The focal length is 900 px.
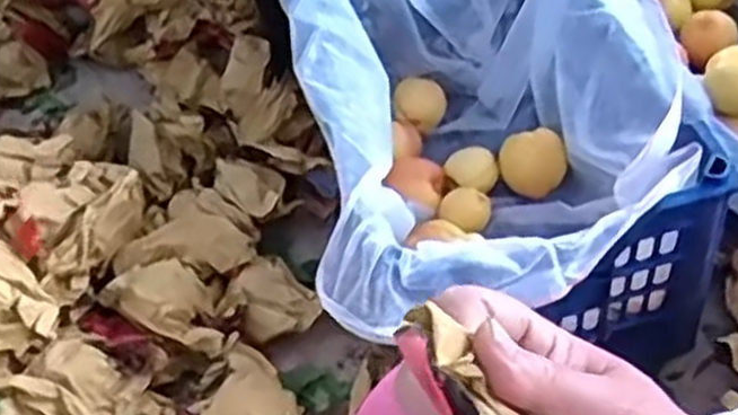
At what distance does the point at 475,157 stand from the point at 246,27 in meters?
0.335

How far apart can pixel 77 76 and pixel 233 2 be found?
0.932ft

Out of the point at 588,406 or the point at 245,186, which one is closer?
the point at 588,406

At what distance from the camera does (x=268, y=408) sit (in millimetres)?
856

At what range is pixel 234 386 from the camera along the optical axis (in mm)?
854

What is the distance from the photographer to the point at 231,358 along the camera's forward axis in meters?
0.894

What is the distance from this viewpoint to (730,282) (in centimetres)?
87.8

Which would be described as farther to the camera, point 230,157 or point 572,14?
point 230,157

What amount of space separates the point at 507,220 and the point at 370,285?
0.339 metres

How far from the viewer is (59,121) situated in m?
1.177

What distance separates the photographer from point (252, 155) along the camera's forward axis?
1.040 m

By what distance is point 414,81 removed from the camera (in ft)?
3.429

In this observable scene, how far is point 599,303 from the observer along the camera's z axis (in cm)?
79.1

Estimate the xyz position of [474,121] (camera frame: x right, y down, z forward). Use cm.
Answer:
(12.5, -10.1, 105.0)

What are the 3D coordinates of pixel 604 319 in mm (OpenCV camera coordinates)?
(218, 104, 811)

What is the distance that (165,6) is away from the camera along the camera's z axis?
1201 millimetres

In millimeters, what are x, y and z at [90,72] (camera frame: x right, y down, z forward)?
(-376, -184, 1286)

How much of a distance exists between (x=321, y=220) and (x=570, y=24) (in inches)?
14.30

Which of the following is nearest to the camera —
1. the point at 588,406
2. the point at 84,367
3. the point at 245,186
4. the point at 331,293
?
the point at 588,406

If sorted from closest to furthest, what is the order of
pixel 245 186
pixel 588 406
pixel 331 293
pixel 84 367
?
pixel 588 406, pixel 331 293, pixel 84 367, pixel 245 186

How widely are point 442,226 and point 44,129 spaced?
0.552m

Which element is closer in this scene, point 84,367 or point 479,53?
point 84,367

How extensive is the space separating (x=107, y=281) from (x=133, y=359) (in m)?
0.106
